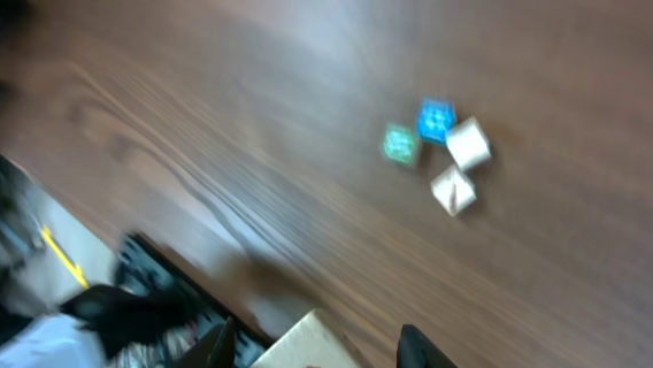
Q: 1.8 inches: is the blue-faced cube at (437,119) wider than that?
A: no
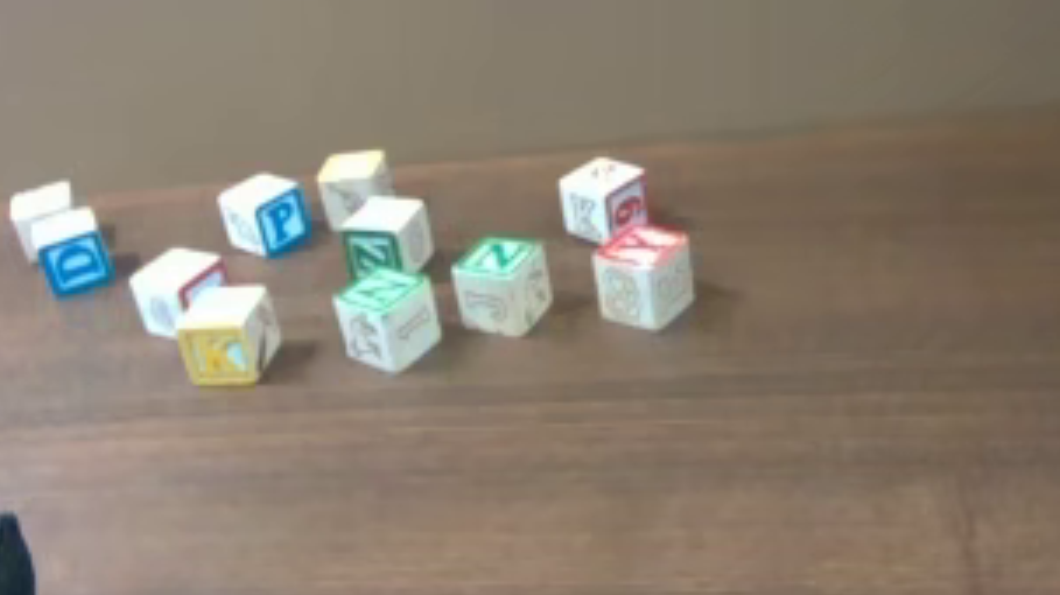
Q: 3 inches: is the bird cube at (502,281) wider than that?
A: no
